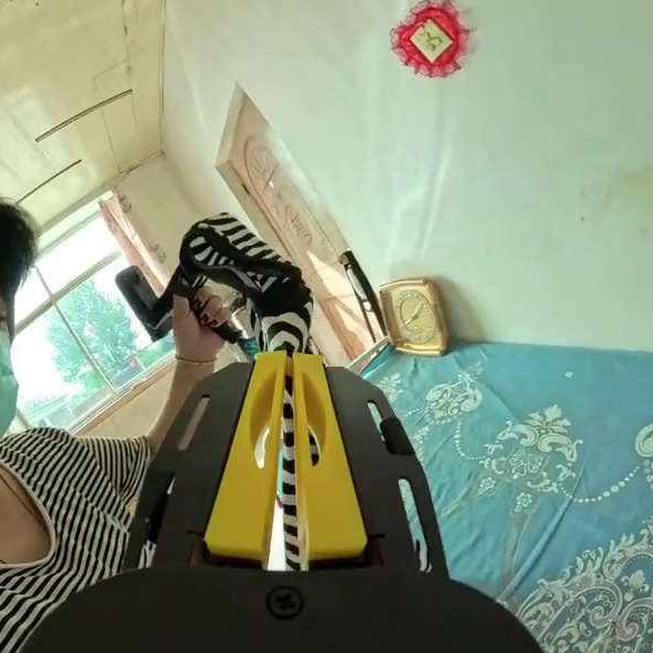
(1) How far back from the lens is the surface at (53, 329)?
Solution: 2.61 meters.
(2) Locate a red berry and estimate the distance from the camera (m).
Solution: Not visible.
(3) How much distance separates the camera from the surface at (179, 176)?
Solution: 3.00 meters.
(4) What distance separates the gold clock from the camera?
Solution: 1.32 meters.
